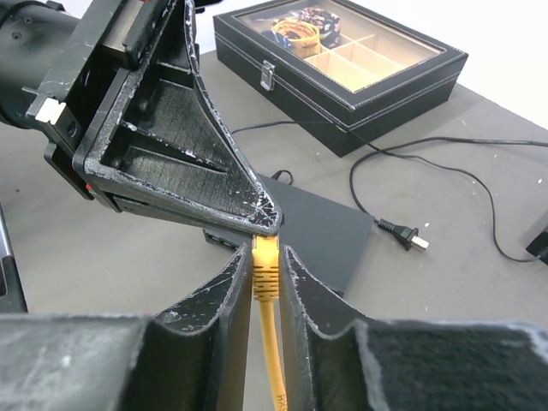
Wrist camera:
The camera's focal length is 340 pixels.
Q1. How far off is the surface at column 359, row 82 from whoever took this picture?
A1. In camera coordinates, the surface at column 359, row 82 has a depth of 20.1 inches.

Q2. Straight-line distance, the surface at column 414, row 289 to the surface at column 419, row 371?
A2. A string stretched from the surface at column 414, row 289 to the surface at column 419, row 371 would measure 13.5 inches.

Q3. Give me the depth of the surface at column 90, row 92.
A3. The camera sees the surface at column 90, row 92 at a depth of 5.6 inches.

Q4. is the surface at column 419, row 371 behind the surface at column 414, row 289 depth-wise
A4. nope

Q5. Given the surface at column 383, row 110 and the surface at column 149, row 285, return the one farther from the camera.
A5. Comparing the surface at column 149, row 285 and the surface at column 383, row 110, the more distant object is the surface at column 383, row 110.

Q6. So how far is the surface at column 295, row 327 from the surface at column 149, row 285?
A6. The surface at column 149, row 285 lies at a distance from the surface at column 295, row 327 of about 11.9 inches.

